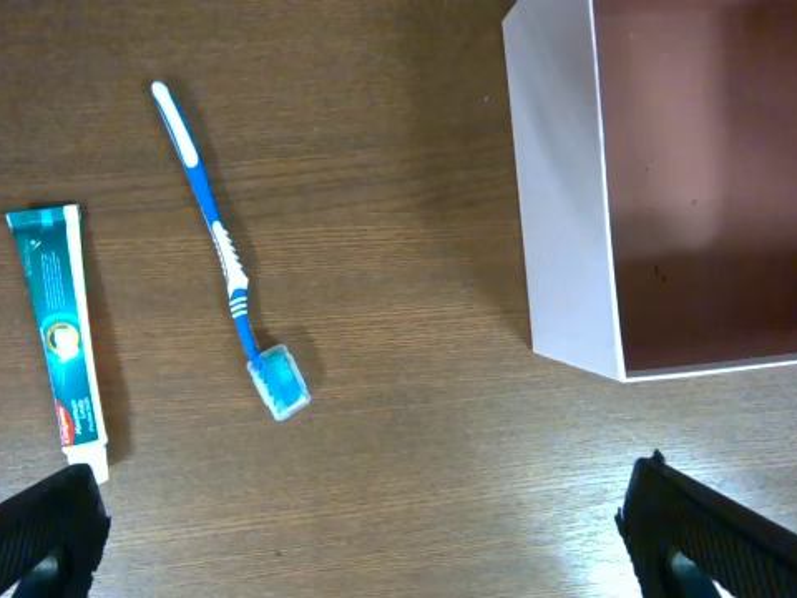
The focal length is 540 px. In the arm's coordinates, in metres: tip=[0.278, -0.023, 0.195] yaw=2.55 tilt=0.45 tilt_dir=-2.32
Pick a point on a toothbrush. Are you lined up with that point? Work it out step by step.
Toothbrush: at (276, 376)
Going straight down, the gripper lands at: (337, 357)
Gap right in the image ≈ -0.033 m
Gap up in the image ≈ -0.009 m
Image right, in the arm's axes = (cos(yaw), sin(yaw)) = (cos(2.55), sin(2.55)) = (-0.830, 0.558)
Image up, in the arm's axes = (-sin(yaw), cos(yaw)) = (-0.558, -0.830)
Move = gap right × image right + gap up × image up = -0.033 × (-0.830, 0.558) + (-0.009) × (-0.558, -0.830) = (0.032, -0.011) m
New position = tip + move = (0.278, -0.023) + (0.032, -0.011) = (0.310, -0.034) m
Distance to move = √(0.032² + (-0.011)²) = 0.034 m
Lined up (within 0.02 m)? 0.034 ≥ 0.02, so no
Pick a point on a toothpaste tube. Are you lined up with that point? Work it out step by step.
Toothpaste tube: at (44, 226)
Going straight down, the gripper lands at: (337, 357)
Gap right in the image ≈ -0.152 m
Gap up in the image ≈ 0.069 m
Image right, in the arm's axes = (cos(yaw), sin(yaw)) = (cos(2.55), sin(2.55)) = (-0.830, 0.558)
Image up, in the arm's axes = (-sin(yaw), cos(yaw)) = (-0.558, -0.830)
Move = gap right × image right + gap up × image up = -0.152 × (-0.830, 0.558) + 0.069 × (-0.558, -0.830) = (0.088, -0.142) m
New position = tip + move = (0.278, -0.023) + (0.088, -0.142) = (0.366, -0.165) m
Distance to move = √(0.088² + (-0.142)²) = 0.167 m
Lined up (within 0.02 m)? 0.167 ≥ 0.02, so no
